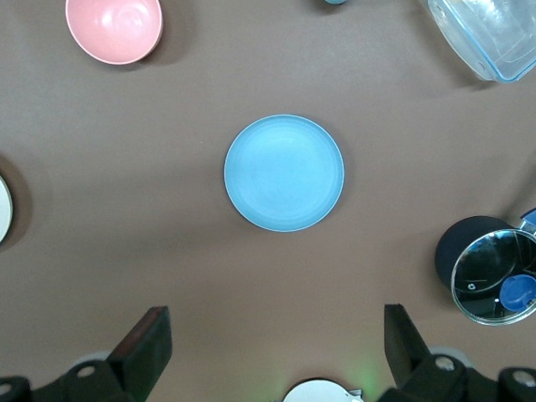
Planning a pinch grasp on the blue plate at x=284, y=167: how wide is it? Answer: The blue plate at x=284, y=167 measures 200 millimeters across.
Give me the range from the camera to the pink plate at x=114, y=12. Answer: In camera coordinates, the pink plate at x=114, y=12 has a depth of 558 millimeters.
